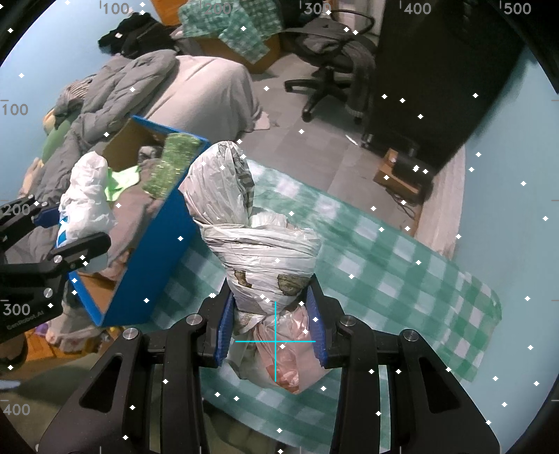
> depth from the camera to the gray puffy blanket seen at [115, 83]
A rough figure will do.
748 millimetres
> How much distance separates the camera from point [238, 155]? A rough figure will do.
101 millimetres
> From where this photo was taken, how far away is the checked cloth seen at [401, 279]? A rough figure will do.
272 millimetres
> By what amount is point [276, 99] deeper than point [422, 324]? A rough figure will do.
1094 millimetres
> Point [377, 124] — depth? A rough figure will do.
885 millimetres
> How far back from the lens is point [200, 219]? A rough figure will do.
106 millimetres
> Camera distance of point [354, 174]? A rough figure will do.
1089 millimetres
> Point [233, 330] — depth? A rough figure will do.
98 millimetres
